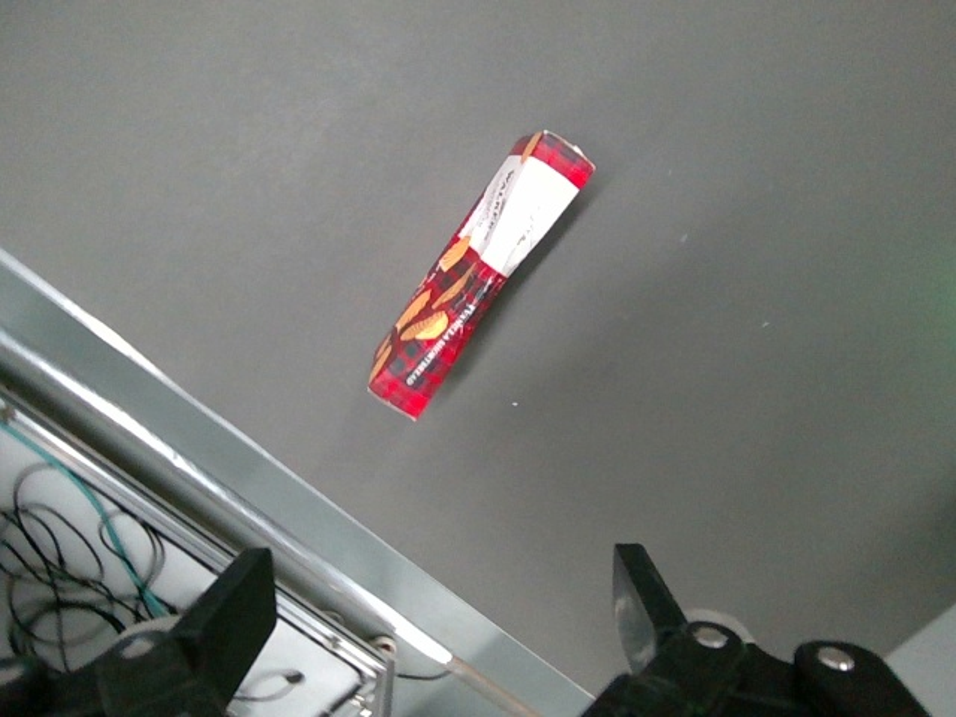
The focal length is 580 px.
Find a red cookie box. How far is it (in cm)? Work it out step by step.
Position in the image: (481, 277)
Endpoints: (382, 399), (567, 140)
Span in pixels = √((567 - 382)² + (399 - 140)²) = 318 px
True span ≈ 21.3 cm
Distance from the camera = focal length · true span / span in pixels = 580 · 21.3 / 318 = 38.8 cm
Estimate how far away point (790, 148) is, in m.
0.486
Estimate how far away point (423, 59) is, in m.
0.444
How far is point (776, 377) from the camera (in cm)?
54.8
